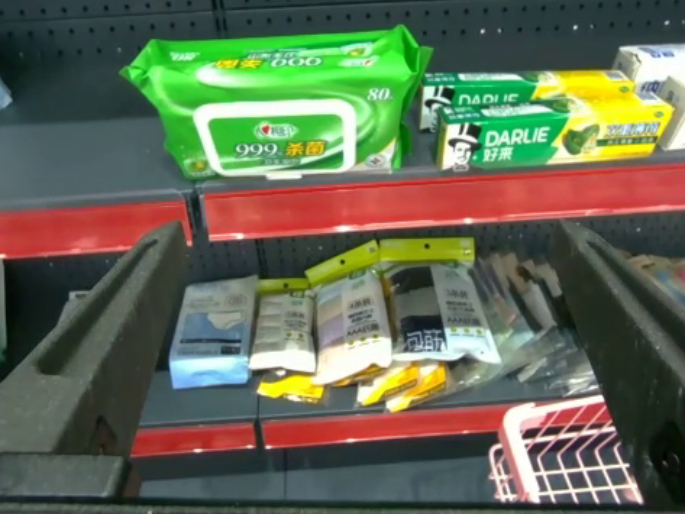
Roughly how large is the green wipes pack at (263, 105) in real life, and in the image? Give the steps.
Real size ≈ 18.0 cm
Opposite edges: (159, 112), (414, 96)
Size in the image = √((414 − 159)² + (112 − 96)²) = 256 px
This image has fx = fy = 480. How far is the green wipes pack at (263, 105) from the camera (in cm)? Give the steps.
Depth = focal length × real size ÷ size in the image = 480 × 18.0 ÷ 256 = 33.8 cm
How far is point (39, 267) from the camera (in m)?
0.827
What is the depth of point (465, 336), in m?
0.666
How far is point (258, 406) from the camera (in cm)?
70.7
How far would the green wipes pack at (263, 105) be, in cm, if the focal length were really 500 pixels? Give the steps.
Depth = focal length × real size ÷ size in the image = 500 × 18.0 ÷ 256 = 35.2 cm
